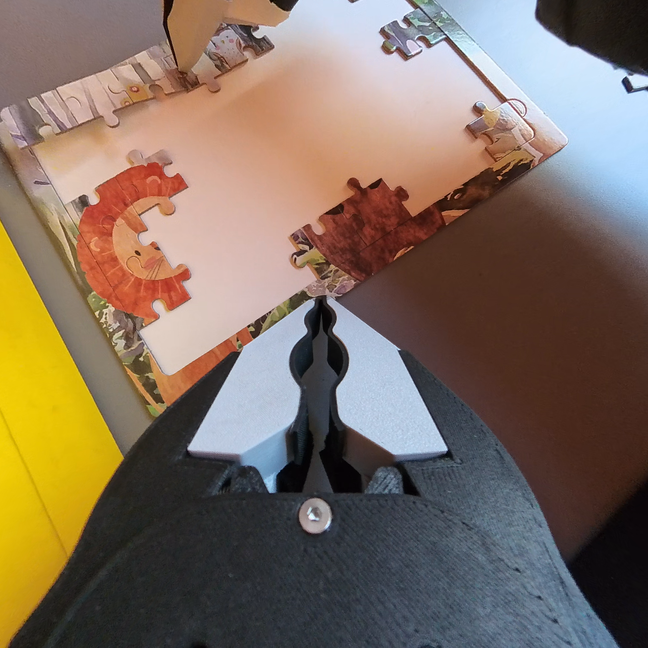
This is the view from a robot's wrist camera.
the surface at 77,305 camera range (centimetres): 15.6
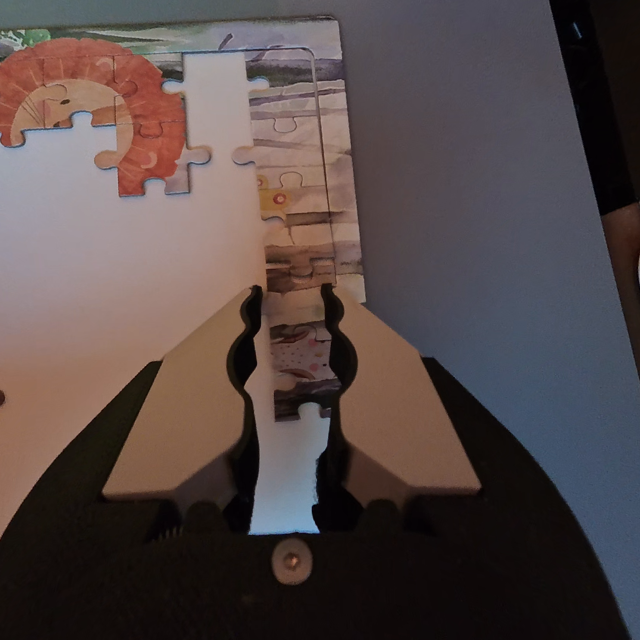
the surface at 175,9 camera range (centimetres): 15.9
